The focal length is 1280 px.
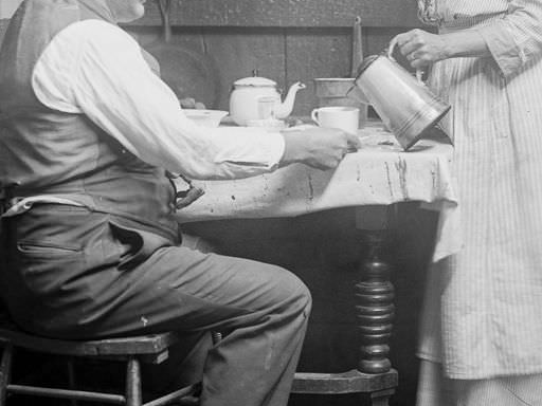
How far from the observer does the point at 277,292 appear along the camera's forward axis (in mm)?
3293

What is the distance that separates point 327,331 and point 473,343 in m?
1.05

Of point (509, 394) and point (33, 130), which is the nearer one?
point (33, 130)

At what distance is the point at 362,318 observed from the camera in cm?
395

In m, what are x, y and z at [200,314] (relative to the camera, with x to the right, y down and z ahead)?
(-0.18, 0.28, 3.25)

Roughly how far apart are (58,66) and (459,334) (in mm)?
1439

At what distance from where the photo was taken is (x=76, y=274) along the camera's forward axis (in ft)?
10.5

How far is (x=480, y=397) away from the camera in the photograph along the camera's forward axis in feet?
12.5

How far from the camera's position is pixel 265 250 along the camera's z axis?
4.70m

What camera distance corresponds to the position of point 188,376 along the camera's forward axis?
14.1 ft

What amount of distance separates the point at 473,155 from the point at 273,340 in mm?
894

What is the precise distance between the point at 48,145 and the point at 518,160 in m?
1.37

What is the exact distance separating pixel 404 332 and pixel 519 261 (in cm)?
99

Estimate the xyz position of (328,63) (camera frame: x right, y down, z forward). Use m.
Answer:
(0.21, -0.50, 4.59)

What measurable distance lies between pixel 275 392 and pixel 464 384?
2.51ft

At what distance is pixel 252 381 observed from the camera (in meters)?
3.27

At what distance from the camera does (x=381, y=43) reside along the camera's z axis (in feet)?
14.9

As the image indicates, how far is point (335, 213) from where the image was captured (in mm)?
4329

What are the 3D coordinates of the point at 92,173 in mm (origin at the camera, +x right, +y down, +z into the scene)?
(-443, -73, 3244)

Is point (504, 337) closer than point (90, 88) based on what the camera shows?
No
